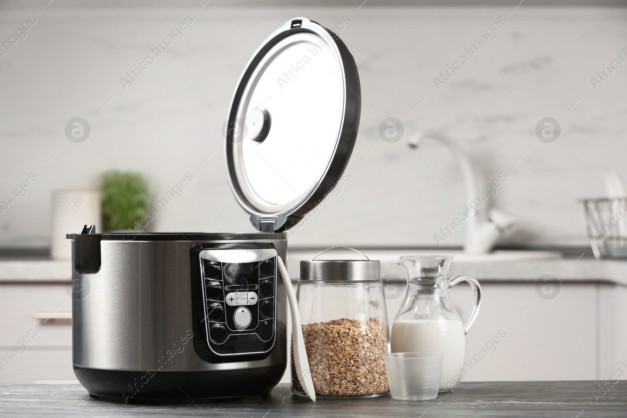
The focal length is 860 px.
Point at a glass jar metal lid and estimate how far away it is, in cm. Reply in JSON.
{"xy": [340, 269], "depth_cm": 100.1}
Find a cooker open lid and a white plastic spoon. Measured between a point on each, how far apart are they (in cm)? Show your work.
Cooker open lid: at (292, 123), depth ≈ 112.1 cm
White plastic spoon: at (298, 337), depth ≈ 99.6 cm
Gap across the image ≈ 26.2 cm
Depth gap = 112.1 − 99.6 = 12.5 cm
Total distance = √(gap across the image² + depth gap²) = √(26.2² + 12.5²) = 29.0 cm
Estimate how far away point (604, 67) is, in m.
2.385
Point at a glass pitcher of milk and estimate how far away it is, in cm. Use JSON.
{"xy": [434, 316], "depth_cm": 104.2}
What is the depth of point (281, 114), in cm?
114.1
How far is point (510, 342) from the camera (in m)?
1.790
